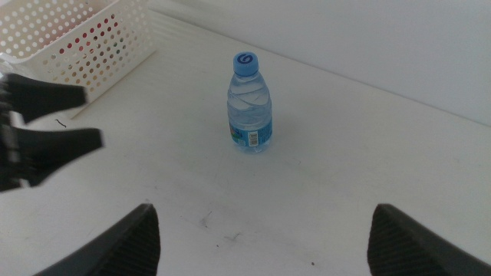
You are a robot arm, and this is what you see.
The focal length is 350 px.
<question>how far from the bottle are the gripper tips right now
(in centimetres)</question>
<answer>34.8 cm</answer>
